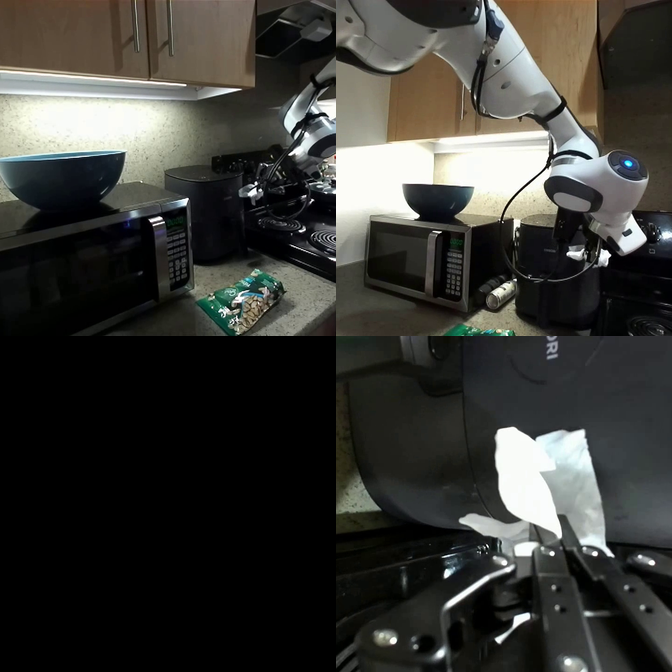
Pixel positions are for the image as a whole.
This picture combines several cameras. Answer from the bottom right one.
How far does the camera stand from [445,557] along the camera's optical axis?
0.340 metres

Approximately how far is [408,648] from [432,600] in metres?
0.017

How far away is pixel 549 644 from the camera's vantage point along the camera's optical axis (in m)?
0.073

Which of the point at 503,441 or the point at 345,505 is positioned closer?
the point at 503,441

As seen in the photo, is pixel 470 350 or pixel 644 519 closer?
pixel 644 519

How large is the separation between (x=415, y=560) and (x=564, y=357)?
0.709 feet

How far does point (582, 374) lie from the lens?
0.174 meters

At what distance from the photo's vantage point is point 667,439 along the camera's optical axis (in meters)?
0.159

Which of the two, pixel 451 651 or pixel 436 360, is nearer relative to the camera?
pixel 451 651

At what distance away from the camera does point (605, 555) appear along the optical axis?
127mm

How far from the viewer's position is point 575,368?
17.5 cm

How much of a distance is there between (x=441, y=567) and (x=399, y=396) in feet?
0.556

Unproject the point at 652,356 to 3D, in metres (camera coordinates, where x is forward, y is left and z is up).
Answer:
(0.154, -0.065, 0.065)

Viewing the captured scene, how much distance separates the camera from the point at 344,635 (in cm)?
25.8

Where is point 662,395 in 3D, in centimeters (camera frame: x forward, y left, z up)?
(15.5, -7.0, 4.8)

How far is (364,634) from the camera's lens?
0.277 feet

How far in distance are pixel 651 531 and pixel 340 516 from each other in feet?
0.851

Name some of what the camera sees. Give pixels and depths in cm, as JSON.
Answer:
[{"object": "airfryer", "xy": [641, 457], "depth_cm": 16.8}, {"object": "tissue", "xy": [523, 480], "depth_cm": 15.4}]
